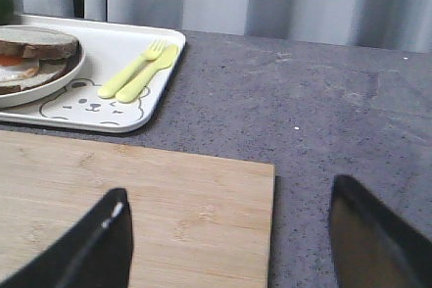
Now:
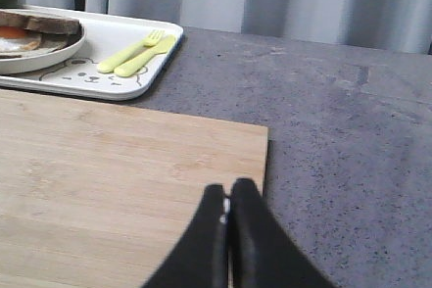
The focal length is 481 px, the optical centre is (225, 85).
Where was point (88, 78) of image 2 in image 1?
[89, 106]
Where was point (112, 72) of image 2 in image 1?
[113, 97]
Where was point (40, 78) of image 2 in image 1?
[40, 109]
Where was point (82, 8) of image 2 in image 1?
[81, 14]
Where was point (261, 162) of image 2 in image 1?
[267, 212]
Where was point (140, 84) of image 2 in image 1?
[142, 111]
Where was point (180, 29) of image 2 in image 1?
[182, 37]
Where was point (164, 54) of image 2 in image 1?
[166, 69]
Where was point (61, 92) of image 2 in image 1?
[61, 126]
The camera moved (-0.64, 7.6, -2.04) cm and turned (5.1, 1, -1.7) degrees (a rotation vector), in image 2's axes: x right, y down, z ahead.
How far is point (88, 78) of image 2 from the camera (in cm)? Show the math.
In image 1: (89, 106)
Lens distortion: small
Without the rotation = (89, 106) rotated by (-5.1, -1, 1.7) degrees = (78, 145)
Disparity in y = 145 - 78 = 67 px
Pixels from centre = 145 - 85 = 60 px
Depth = (focal length × move down - pixels from centre × move ahead) / disparity = (481 × 7.6 - 60 × (-2.04)) / 67 = (3655.6 - (-122.4)) / 67 = 3778 / 67 = 56.4 cm
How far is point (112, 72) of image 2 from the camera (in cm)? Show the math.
In image 1: (113, 97)
Lens distortion: small
Without the rotation = (113, 97) rotated by (-5.1, -1, 1.7) degrees = (102, 137)
Disparity in y = 137 - 72 = 65 px
Pixels from centre = 137 - 85 = 52 px
Depth = (focal length × move down - pixels from centre × move ahead) / disparity = (481 × 7.6 - 52 × (-2.04)) / 65 = (3655.6 - (-106.08)) / 65 = 3761.68 / 65 = 57.9 cm
